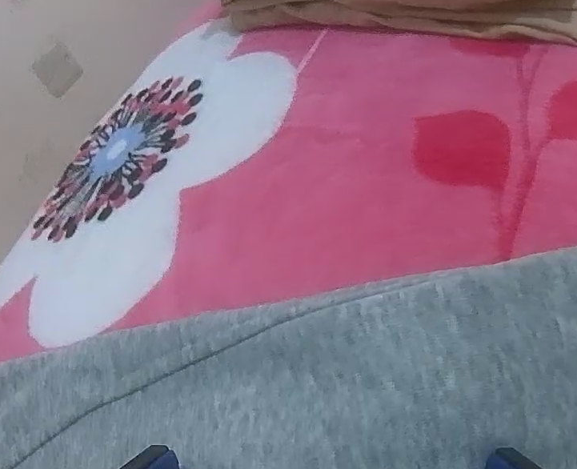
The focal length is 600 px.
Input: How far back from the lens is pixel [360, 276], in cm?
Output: Pixel [360, 276] sits about 21.2 cm away.
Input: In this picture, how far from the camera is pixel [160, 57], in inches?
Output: Pixel [160, 57] sits about 16.9 in away.
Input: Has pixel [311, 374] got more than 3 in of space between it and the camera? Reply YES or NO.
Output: YES
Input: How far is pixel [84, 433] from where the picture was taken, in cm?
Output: Pixel [84, 433] sits about 18.2 cm away.
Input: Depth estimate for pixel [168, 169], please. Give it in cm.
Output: It's about 30.6 cm away.
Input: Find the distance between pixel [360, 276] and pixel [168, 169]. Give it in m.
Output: My estimate is 0.138 m.
